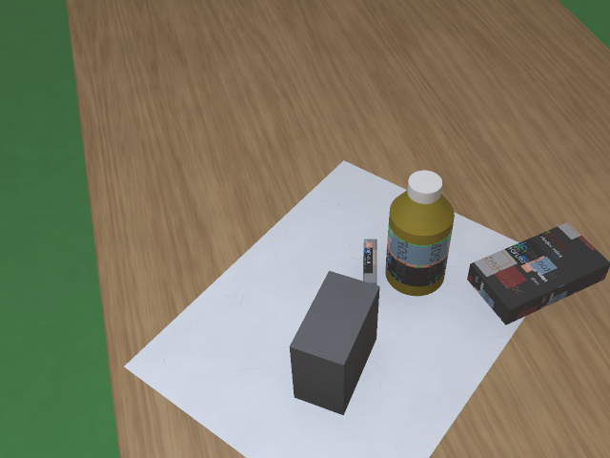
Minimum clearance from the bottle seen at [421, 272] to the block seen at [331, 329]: 61 millimetres
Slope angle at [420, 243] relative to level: 90°
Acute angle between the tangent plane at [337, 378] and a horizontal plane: 90°
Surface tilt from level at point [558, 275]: 0°
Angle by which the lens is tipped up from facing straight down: 43°
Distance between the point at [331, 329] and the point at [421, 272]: 136 millimetres
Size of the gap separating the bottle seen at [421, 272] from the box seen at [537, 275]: 22 millimetres
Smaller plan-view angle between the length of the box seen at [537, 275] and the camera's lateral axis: 26°
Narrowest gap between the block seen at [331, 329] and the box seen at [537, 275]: 116 millimetres
